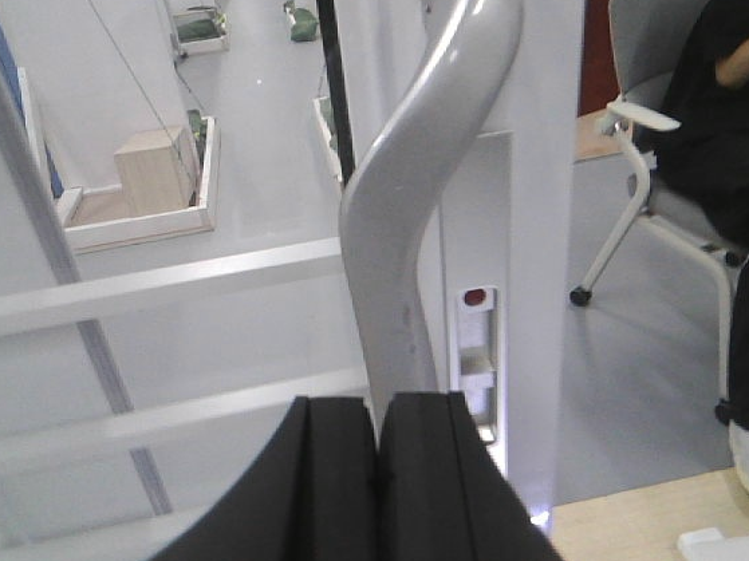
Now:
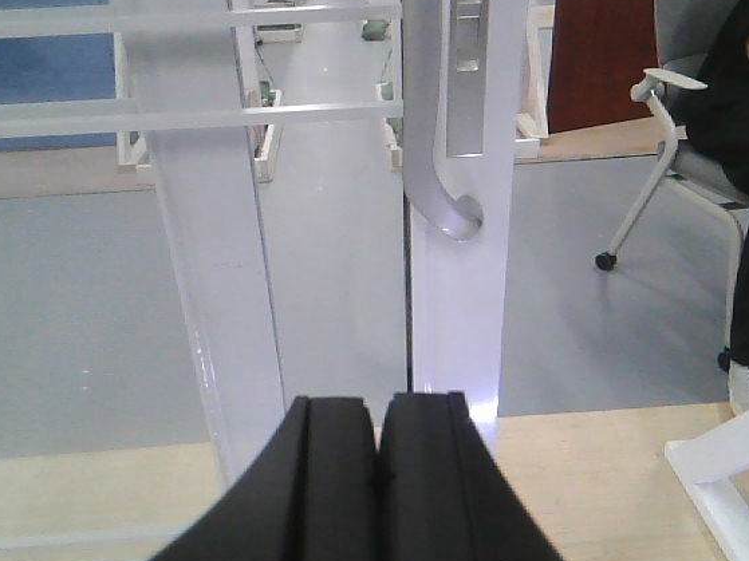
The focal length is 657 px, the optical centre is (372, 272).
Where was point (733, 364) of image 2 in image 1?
[735, 426]
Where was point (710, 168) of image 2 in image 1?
[690, 210]
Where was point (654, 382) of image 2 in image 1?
[653, 448]
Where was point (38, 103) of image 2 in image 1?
out of view
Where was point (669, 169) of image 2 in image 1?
[643, 206]
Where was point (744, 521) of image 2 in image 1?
out of view
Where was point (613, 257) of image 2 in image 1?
[588, 293]
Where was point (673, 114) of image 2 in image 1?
[640, 145]
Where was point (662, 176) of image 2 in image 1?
[637, 214]
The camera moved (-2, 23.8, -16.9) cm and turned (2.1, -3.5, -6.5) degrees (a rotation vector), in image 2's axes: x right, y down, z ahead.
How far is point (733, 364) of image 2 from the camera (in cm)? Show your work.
Same point in image 1: (735, 426)
Lens distortion: small
With the camera's turn undone = (735, 426) rotated by (-2.1, 3.5, 6.5) degrees = (771, 502)
Shift in y = 502 - 364 = 138 px
Pixels from centre = 502 - 272 = 230 px
Depth = (focal length * move down - pixels from centre * move ahead) / shift = (657 * 23.8 - 230 * (-16.9)) / 138 = (15636.6 - (-3887)) / 138 = 19523.6 / 138 = 141.5 cm
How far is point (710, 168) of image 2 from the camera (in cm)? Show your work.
Same point in image 1: (690, 210)
Lens distortion: small
With the camera's turn undone = (690, 210) rotated by (-2.1, 3.5, 6.5) degrees = (744, 272)
Shift in y = 272 - 168 = 104 px
Pixels from centre = 272 - 272 = 0 px
Depth = (focal length * move down - pixels from centre * move ahead) / shift = (657 * 23.8 - 0 * (-16.9)) / 104 = (15636.6 - 0) / 104 = 15636.6 / 104 = 150.4 cm
